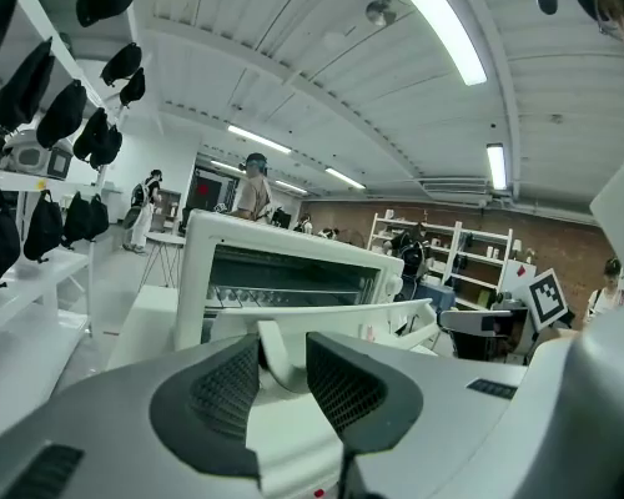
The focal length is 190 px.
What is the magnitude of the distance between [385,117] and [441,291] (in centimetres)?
243.5

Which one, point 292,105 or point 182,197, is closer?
point 292,105

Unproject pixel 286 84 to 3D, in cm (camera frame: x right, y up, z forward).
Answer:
(-22.0, 187.7, 169.2)

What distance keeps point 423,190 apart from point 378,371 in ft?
14.978

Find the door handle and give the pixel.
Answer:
(276,356)

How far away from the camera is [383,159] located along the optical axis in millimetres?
3506

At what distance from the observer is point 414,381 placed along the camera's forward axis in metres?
0.060

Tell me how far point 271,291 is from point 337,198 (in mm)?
5069

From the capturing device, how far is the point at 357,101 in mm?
2110

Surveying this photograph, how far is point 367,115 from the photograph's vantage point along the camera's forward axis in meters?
2.358

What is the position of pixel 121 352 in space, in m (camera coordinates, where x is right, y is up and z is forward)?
(-0.322, -0.190, 0.205)

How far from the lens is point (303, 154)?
421.4 centimetres

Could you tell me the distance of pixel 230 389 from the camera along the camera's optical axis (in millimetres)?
73

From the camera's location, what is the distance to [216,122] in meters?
2.927

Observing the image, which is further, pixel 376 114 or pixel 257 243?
pixel 376 114

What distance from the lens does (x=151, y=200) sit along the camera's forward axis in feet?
8.190

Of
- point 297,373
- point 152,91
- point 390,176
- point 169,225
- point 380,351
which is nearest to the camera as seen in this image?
point 380,351

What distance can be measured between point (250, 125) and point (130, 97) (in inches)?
119.14
